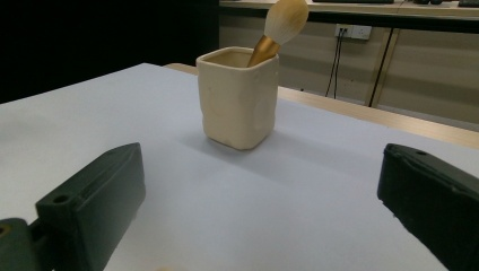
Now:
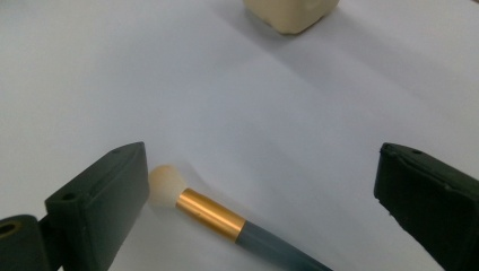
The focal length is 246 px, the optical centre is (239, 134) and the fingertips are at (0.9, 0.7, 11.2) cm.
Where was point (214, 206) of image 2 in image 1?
out of view
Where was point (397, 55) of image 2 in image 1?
[326, 152]
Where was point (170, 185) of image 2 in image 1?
out of view
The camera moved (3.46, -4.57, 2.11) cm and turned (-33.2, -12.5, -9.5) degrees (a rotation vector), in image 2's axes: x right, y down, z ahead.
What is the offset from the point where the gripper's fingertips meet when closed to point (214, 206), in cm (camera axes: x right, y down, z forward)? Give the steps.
In image 1: out of view, so can't triangulate
Estimated depth ≈ 16.3 cm
Right of the camera = (x - centre x) * depth / focal length = (214 - 239) * 16.3 / 246 = -1.7 cm
Down from the camera = (y - centre y) * depth / focal length = (206 - 134) * 16.3 / 246 = 4.8 cm
Offset = (right, down, depth) - fingertips = (-1.7, 4.8, 16.3) - (0.9, 0.7, 11.2) = (-2.6, 4.1, 5.1) cm
Between the fingers? no
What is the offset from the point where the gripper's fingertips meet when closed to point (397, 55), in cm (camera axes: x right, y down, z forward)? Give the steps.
In image 1: (326, 152)
Lens distortion: small
Corrected for the turn = (326, 152) rotated by (33.2, 12.5, 9.5) degrees = (419, 15)
Shift in y = 15 - 55 = -40 px
Pixels from centre = 15 - 134 = -119 px
Depth = (focal length * move down - pixels from centre * move ahead) / shift = (246 * (-4.57) - (-119) * 2.11) / (-40) = (-1124.22 - (-251.09)) / (-40) = -873.13 / (-40) = 21.8 cm
Right of the camera ≈ 14.2 cm
Down from the camera ≈ -7.0 cm
Offset = (right, down, depth) - fingertips = (14.2, -7.0, 21.8) - (0.9, 0.7, 11.2) = (13.3, -7.7, 10.6) cm
Between the fingers? no
